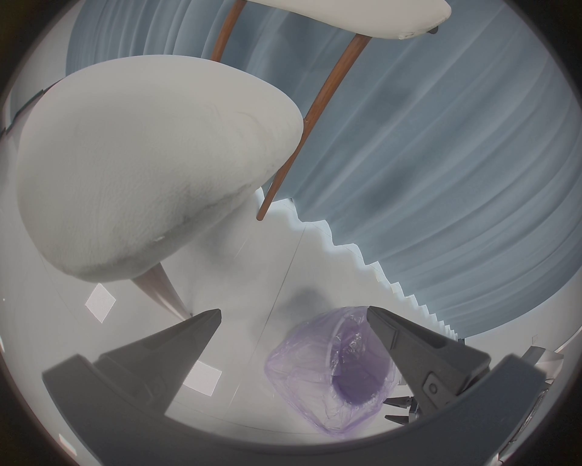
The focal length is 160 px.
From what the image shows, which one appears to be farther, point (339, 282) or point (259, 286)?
point (339, 282)

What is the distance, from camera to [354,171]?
0.452 m

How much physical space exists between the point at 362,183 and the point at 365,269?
0.469 meters

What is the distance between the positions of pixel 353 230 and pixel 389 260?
35.0 centimetres

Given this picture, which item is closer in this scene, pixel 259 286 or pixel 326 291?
pixel 259 286

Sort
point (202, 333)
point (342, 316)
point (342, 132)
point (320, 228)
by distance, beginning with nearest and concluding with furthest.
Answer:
point (202, 333) < point (342, 316) < point (342, 132) < point (320, 228)

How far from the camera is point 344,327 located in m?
0.289

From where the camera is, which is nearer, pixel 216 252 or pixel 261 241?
pixel 216 252

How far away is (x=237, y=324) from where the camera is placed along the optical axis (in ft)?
1.309

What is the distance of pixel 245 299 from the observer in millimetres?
446

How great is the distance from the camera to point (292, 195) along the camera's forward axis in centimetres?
68.4

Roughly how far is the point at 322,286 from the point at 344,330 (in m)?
0.317

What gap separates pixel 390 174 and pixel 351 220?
9.29 inches

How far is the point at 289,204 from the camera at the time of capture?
0.732 meters

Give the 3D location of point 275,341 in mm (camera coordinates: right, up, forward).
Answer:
(-47, -328, 421)

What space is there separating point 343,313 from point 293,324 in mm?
236

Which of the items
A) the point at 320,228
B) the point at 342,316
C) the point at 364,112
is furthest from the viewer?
the point at 320,228

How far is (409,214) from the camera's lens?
555 millimetres

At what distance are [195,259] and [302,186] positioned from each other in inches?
18.99

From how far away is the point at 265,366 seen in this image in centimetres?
37.1

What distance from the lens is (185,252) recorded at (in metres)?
0.423

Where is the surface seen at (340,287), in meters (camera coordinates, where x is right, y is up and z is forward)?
(0.219, -0.233, 0.645)

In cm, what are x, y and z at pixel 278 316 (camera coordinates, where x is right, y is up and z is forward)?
(-3.9, -26.6, 46.7)
